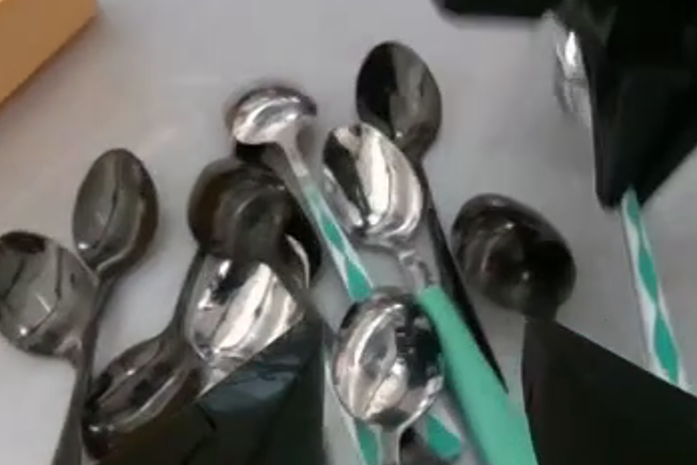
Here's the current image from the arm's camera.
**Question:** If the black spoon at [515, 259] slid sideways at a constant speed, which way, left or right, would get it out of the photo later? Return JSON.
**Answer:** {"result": "left"}

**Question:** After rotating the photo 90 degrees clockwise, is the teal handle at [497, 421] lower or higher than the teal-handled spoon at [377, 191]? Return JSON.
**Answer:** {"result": "lower"}

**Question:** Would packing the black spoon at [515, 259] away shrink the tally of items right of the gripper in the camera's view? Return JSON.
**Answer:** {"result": "yes"}

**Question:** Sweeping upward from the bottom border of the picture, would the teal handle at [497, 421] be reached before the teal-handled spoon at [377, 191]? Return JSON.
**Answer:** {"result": "yes"}

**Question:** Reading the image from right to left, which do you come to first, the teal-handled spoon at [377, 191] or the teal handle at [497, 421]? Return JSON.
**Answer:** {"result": "the teal handle"}

